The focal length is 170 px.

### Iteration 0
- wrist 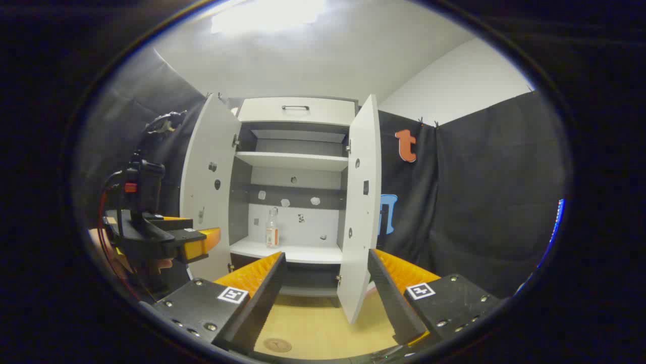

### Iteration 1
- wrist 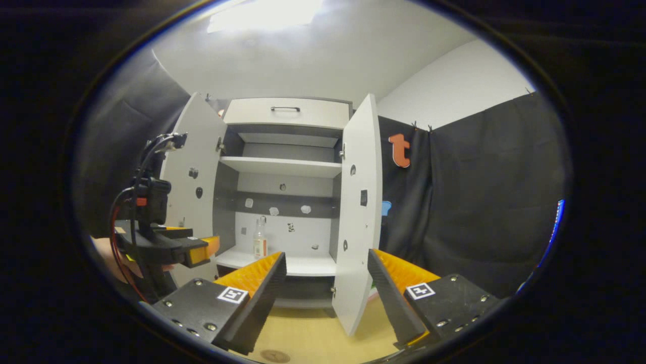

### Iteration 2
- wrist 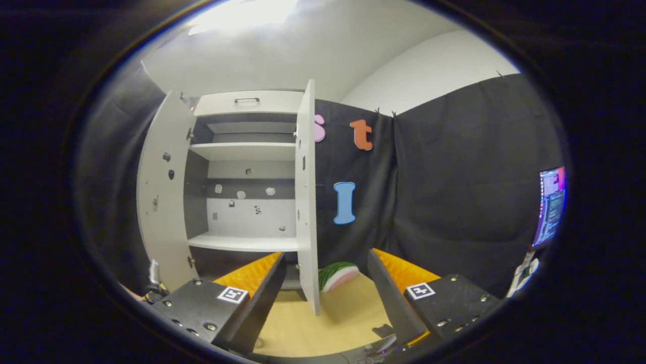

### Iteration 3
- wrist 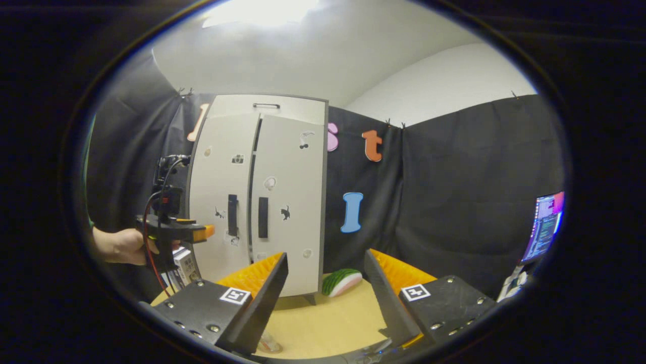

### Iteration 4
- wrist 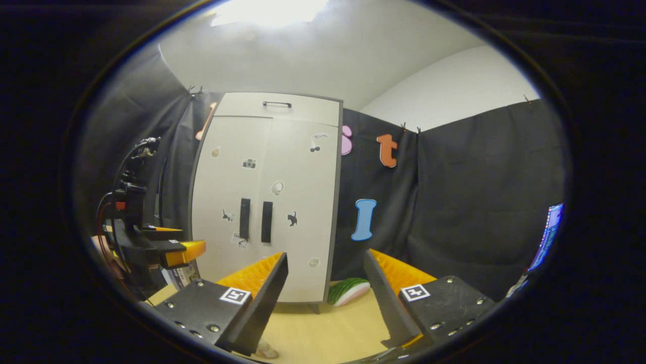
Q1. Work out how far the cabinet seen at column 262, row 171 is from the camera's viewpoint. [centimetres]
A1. 50.3 cm.

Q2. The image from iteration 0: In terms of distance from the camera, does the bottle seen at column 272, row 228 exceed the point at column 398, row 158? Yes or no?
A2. No.

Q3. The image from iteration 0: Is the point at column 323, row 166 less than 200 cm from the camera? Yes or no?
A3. Yes.

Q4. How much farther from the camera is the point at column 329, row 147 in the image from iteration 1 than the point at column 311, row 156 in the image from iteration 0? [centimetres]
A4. 23.9 cm.

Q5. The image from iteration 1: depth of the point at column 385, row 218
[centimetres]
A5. 96.5 cm.

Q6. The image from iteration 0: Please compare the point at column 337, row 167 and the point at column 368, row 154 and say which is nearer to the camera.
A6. The point at column 368, row 154.

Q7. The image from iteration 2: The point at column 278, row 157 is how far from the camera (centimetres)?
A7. 77.8 cm.

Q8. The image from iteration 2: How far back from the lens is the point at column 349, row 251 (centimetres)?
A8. 103.2 cm.

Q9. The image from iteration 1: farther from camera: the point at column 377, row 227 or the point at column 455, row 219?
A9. The point at column 455, row 219.

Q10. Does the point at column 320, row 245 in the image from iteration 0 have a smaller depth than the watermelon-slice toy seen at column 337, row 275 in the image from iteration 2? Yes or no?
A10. No.

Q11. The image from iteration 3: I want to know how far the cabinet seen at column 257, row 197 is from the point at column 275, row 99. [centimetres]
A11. 47.4 cm.

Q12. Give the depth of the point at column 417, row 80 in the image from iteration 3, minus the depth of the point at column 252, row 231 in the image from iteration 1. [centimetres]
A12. 49.6 cm.

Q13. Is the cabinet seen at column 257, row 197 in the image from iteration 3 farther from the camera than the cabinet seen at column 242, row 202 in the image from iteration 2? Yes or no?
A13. No.

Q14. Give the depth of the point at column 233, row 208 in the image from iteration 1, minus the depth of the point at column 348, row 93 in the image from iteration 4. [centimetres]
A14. -141.1 cm.

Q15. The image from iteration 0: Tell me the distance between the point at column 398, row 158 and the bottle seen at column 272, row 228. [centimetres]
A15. 93.5 cm.

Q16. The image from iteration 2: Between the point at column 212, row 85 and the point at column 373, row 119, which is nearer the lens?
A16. The point at column 373, row 119.

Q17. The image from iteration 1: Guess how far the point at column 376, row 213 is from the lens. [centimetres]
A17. 30.0 cm.

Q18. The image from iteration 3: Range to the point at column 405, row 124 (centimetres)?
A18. 138.0 cm.

